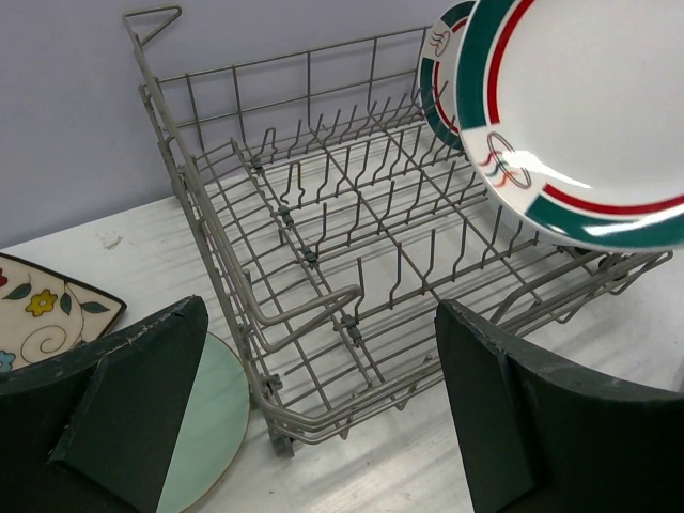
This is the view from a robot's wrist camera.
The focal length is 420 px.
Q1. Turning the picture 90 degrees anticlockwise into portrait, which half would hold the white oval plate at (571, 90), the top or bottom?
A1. top

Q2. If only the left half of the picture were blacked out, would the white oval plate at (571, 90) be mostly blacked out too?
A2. no

